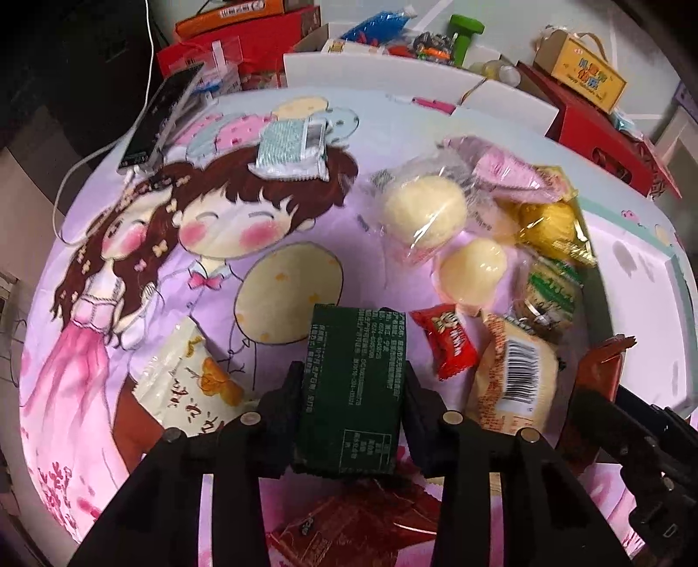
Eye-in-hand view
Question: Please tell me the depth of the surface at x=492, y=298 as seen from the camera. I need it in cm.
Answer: 15.9 cm.

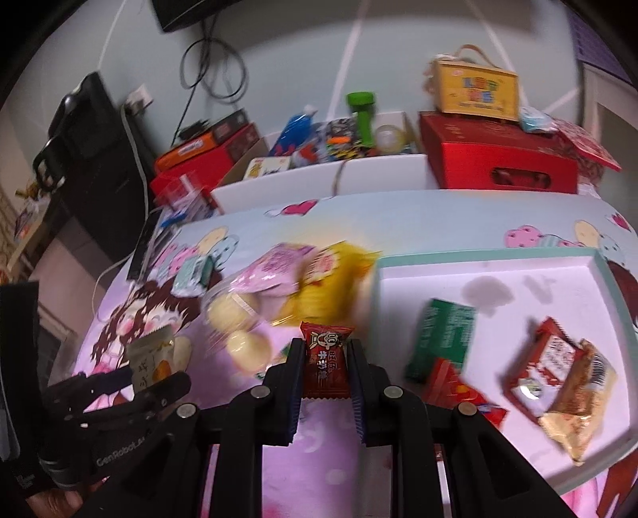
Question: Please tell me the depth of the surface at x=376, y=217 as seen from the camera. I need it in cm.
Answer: 31.5 cm.

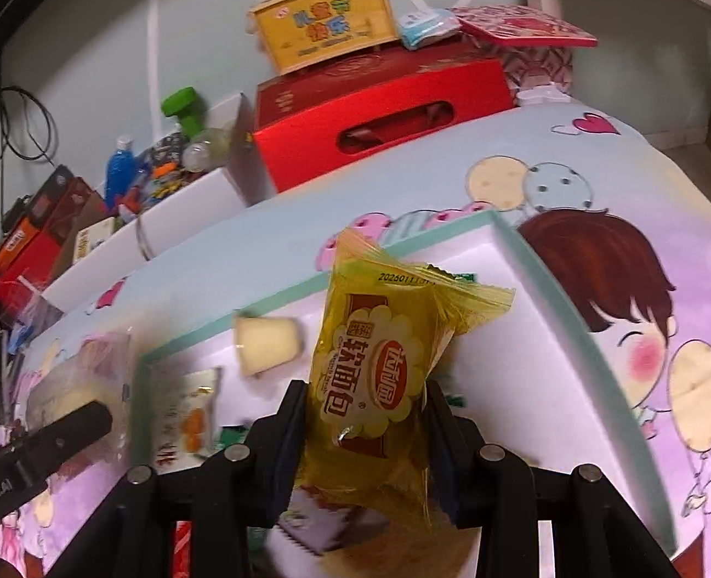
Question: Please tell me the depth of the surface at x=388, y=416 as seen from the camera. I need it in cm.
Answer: 10.0 cm.

